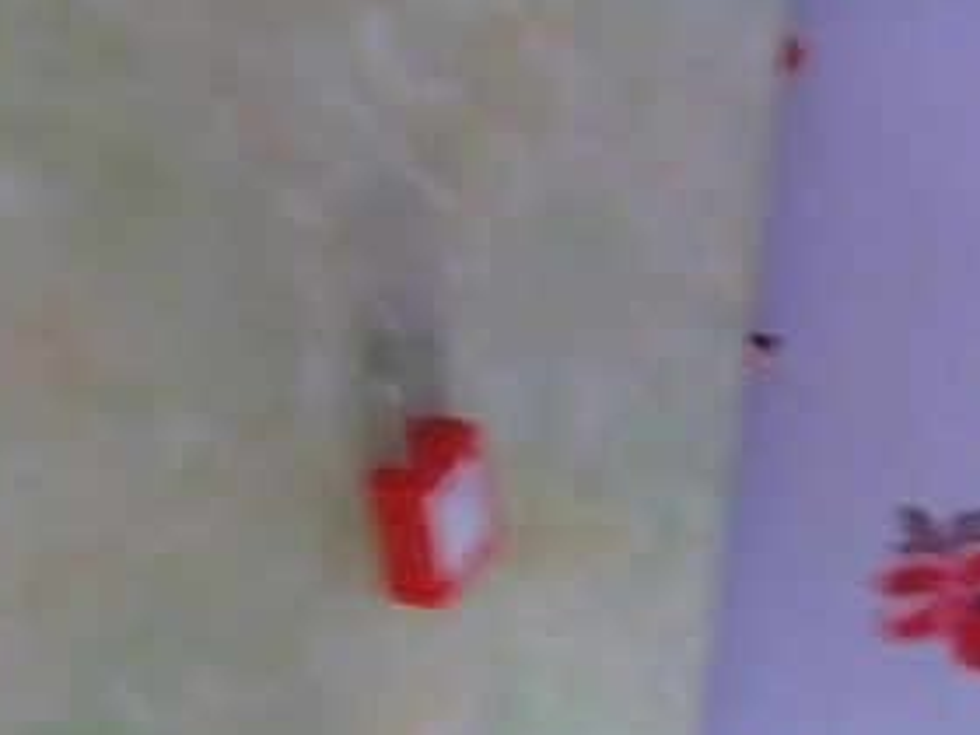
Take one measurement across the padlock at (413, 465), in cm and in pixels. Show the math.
Actual size ≈ 3.8 cm
Edge pixels: (369, 465), (488, 465)
Size in the image = 488 - 369 = 119 px
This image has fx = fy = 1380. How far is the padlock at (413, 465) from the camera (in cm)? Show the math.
Distance = focal length · actual size / size in the image = 1380 · 3.8 / 119 = 44.1 cm
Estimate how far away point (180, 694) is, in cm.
33.7
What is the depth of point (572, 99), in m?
0.518
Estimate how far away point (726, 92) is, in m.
0.681
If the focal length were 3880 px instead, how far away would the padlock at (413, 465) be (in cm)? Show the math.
Distance = focal length · actual size / size in the image = 3880 · 3.8 / 119 = 123.9 cm
